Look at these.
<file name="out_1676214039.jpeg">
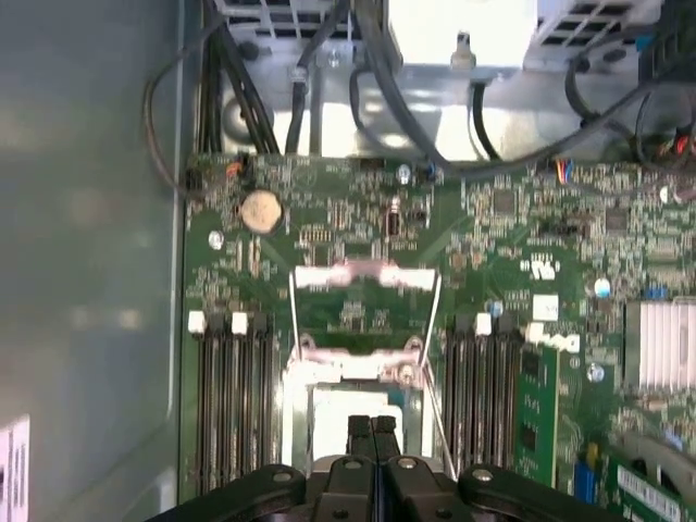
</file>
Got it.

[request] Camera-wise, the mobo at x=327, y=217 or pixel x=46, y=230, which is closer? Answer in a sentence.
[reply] The closer one is pixel x=46, y=230.
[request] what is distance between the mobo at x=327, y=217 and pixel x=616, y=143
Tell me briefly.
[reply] ~16.2 centimetres
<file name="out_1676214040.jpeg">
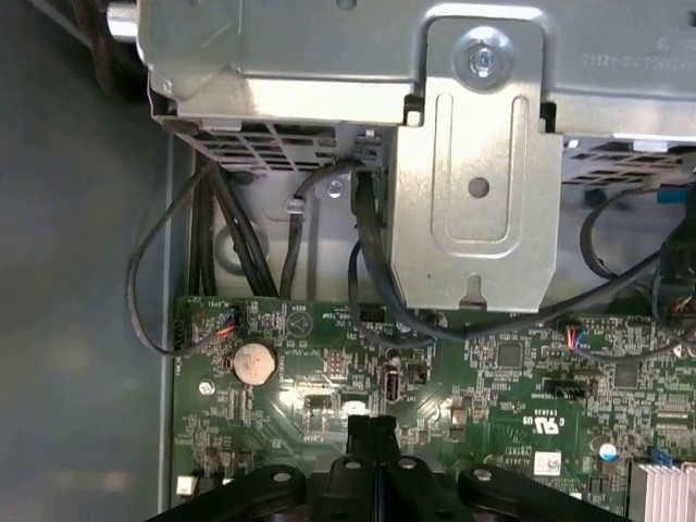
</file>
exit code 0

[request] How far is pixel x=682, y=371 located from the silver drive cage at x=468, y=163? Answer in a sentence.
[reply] It comes to 17.4 centimetres.
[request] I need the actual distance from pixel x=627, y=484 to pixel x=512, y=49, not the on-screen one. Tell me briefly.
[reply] Somewhere around 21.2 centimetres.
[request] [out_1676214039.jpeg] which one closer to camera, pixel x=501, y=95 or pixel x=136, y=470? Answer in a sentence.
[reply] Pixel x=136, y=470 is in front.
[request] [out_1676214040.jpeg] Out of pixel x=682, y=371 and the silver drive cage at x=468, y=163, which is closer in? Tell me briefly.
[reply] Going with the silver drive cage at x=468, y=163.
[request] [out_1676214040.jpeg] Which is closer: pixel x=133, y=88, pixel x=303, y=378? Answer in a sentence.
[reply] That would be pixel x=133, y=88.
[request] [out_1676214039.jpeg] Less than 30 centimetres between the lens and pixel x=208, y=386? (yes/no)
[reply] Yes.
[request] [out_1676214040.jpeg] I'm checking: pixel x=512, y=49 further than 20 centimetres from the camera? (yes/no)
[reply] No.
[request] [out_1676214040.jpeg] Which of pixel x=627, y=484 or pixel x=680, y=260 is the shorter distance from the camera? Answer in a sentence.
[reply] It's pixel x=680, y=260.
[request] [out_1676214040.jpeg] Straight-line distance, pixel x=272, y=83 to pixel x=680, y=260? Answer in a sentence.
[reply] They're about 15.5 centimetres apart.
